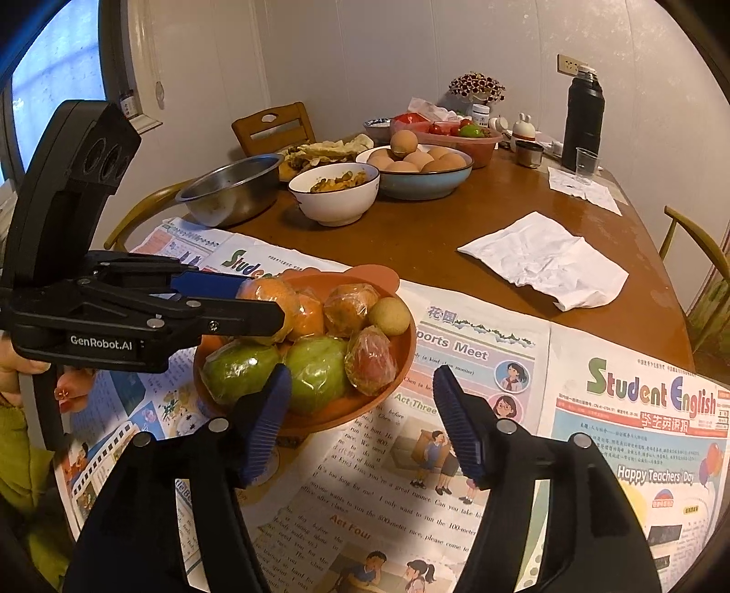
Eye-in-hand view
viewer distance to pixel x=492, y=193 (metres): 0.390
farther from viewpoint pixel x=353, y=264 vs pixel x=225, y=141: pixel x=225, y=141
pixel x=299, y=481-pixel x=213, y=320 closer to camera: pixel x=213, y=320
Distance (pixel x=225, y=141, pixel x=299, y=481) (metres): 1.351
pixel x=298, y=84 z distance from camera (metres): 1.007
camera range to pixel x=340, y=127 (metres): 1.114
